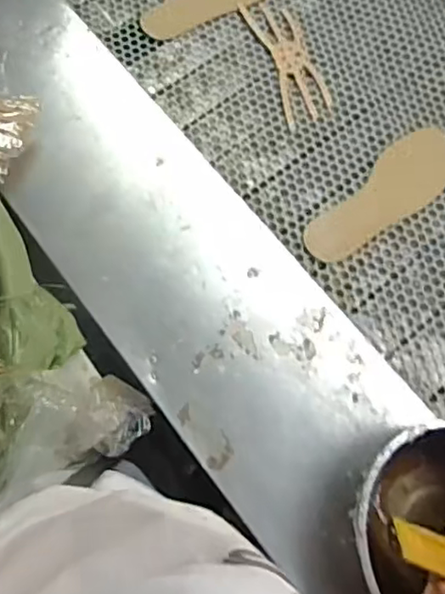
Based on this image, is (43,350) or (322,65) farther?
(322,65)

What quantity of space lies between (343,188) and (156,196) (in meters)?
0.259

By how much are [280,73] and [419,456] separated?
0.523m

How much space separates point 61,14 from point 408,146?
0.592 m

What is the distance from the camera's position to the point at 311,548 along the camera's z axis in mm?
672

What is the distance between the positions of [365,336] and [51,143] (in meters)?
0.463

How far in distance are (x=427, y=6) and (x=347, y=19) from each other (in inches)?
5.28

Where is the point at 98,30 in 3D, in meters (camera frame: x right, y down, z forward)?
(-0.181, -0.394, 0.801)

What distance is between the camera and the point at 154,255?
0.715 m

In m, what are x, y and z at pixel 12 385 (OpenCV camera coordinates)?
(-0.204, 0.083, 0.561)

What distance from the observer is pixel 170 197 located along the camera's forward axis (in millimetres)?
738

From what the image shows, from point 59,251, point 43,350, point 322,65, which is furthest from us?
point 322,65

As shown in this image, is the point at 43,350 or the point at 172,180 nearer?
the point at 43,350

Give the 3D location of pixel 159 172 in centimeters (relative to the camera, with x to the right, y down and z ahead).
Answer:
(-8.3, -16.4, 74.2)

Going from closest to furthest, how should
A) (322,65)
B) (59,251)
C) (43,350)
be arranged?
1. (43,350)
2. (59,251)
3. (322,65)

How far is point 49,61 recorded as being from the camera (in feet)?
2.485

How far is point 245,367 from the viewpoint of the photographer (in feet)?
2.318

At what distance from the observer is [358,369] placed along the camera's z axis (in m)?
0.734

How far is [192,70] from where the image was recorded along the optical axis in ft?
2.691

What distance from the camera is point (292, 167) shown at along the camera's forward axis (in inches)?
31.85

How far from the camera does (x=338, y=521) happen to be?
0.689 metres

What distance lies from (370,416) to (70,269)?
0.381m
